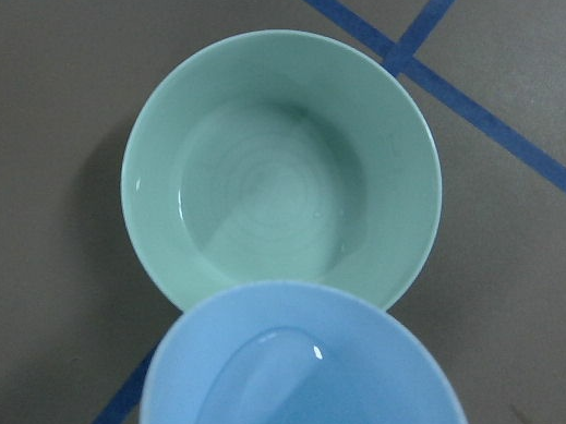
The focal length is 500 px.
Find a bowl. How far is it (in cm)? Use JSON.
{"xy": [283, 160], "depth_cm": 23.1}
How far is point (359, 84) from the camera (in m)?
0.20
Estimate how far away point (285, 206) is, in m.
0.23
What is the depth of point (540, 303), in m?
0.23
